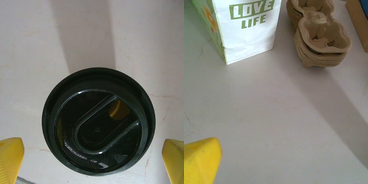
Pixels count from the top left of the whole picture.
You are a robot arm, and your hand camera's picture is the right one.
### find the forward offset of the white paper bag at x=247, y=23 from the fingertips along the gripper's pointing direction
[m] Just the number.
0.209

### Left or right of the gripper: the white paper bag at x=247, y=23?
left

### How big a vertical shift, in the gripper's frame, aims the gripper at the white paper bag at x=247, y=23? [m]
0.049 up

